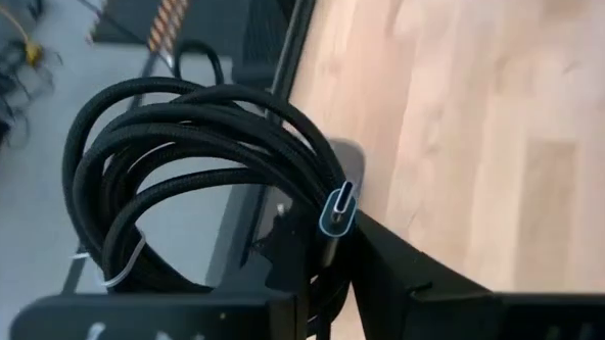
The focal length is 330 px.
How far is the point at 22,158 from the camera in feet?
5.84

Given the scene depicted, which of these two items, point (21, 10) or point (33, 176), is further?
point (21, 10)

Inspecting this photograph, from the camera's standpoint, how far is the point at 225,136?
96mm

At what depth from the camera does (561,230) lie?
0.33 m

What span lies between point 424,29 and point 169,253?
4.437 ft

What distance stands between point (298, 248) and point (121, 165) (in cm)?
6.2

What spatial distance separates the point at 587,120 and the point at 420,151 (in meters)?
0.17

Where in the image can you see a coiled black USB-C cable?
(190,180)

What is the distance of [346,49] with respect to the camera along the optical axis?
448 millimetres

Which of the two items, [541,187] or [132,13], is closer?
[541,187]

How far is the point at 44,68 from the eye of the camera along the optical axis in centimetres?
190.6

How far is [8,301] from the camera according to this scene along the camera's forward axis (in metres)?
1.57

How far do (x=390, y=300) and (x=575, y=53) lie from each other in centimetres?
44.7

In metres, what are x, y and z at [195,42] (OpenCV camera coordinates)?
(-0.448, -0.535, 1.381)

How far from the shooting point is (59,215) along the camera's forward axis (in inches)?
63.73

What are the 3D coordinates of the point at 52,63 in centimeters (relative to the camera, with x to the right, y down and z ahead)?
(-145.4, -61.8, 189.6)

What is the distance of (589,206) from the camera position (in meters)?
0.33

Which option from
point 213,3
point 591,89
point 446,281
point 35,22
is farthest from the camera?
point 35,22
